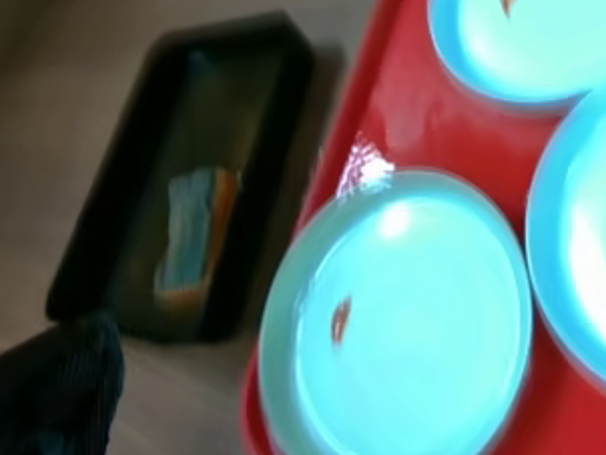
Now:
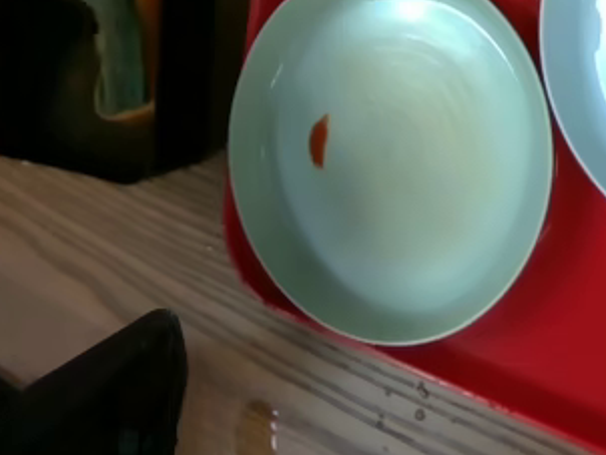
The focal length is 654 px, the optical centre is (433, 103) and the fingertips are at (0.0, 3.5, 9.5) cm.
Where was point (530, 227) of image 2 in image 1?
[510, 387]
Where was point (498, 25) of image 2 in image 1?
[498, 224]
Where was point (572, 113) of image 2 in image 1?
[548, 285]
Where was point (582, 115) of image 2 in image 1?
[555, 287]
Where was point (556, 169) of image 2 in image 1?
[533, 339]
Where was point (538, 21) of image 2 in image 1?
[525, 219]
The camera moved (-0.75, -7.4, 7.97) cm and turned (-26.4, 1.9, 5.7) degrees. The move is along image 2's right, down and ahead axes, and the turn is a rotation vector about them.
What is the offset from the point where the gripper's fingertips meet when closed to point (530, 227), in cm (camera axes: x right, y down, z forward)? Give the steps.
In image 1: (510, 387)
Lens distortion: small
Without the rotation = (510, 387) rotated by (26.4, -1.9, -5.7) degrees = (494, 63)
Parallax in y = 63 - 227 = -164 px
Pixels from centre = 63 - 103 = -40 px
Depth = (focal length * move down - pixels from centre * move ahead) / parallax = (654 * (-7.4) - (-40) * 7.97) / (-164) = (-4839.6 - (-318.8)) / (-164) = -4520.8 / (-164) = 27.6 cm
Right of the camera = (x - centre x) * depth / focal length = (530 - 433) * 27.6 / 654 = 4.1 cm
Down from the camera = (y - centre y) * depth / focal length = (227 - 103) * 27.6 / 654 = 5.2 cm
From the fingertips = (right, down, depth) - fingertips = (4.1, 5.2, 27.6) - (0.0, 3.5, 9.5) = (4.1, 1.7, 18.1) cm
If I closed now, would that point be between the fingertips? no
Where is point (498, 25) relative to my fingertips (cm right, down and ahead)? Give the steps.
In image 1: (498, 224)
Lens distortion: small
Without the rotation = (498, 224) rotated by (26.4, -1.9, -5.7) degrees = (474, -89)
Parallax in y = -89 - 25 = -114 px
Pixels from centre = -89 - 103 = -192 px
Depth = (focal length * move down - pixels from centre * move ahead) / parallax = (654 * (-7.4) - (-192) * 7.97) / (-114) = (-4839.6 - (-1530.24)) / (-114) = -3309.36 / (-114) = 29.0 cm
Right of the camera = (x - centre x) * depth / focal length = (498 - 433) * 29.0 / 654 = 2.9 cm
Down from the camera = (y - centre y) * depth / focal length = (25 - 103) * 29.0 / 654 = -3.5 cm
From the fingertips = (right, down, depth) - fingertips = (2.9, -3.5, 29.0) - (0.0, 3.5, 9.5) = (2.9, -7.0, 19.5) cm
If I closed now, would that point be between the fingertips? no
